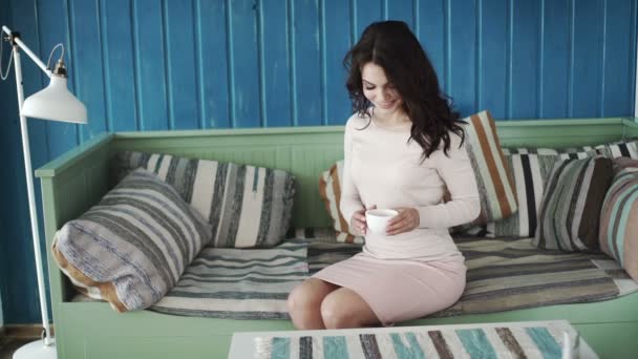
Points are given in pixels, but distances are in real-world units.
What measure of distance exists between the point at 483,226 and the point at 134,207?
124 centimetres

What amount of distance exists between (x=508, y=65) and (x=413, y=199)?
3.49ft

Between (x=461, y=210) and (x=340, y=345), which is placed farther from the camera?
(x=461, y=210)

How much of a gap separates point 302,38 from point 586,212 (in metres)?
1.20

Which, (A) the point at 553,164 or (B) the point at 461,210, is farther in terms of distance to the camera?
(A) the point at 553,164

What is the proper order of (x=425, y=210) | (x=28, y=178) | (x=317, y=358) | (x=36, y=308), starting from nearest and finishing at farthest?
1. (x=317, y=358)
2. (x=425, y=210)
3. (x=28, y=178)
4. (x=36, y=308)

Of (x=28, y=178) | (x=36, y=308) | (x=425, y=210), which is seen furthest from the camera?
(x=36, y=308)

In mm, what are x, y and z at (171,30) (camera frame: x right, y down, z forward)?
(-554, -558, 2982)

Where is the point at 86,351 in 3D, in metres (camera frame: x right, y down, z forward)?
(-0.70, 0.51, 2.38)

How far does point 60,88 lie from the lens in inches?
94.7

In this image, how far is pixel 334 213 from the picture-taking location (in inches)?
114

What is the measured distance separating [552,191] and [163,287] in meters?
1.36

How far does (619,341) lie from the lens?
2.39 m

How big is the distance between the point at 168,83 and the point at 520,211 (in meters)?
1.40

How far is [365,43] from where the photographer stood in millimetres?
2127

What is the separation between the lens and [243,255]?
2.75 metres

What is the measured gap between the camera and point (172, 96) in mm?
3035

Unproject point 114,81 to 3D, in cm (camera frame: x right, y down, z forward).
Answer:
(-78, -37, 302)

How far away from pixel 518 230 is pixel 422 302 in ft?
2.68

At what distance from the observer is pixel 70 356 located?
2383 millimetres

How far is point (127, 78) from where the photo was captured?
301cm

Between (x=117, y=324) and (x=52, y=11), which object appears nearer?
(x=117, y=324)

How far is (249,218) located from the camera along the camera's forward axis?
2.85 metres
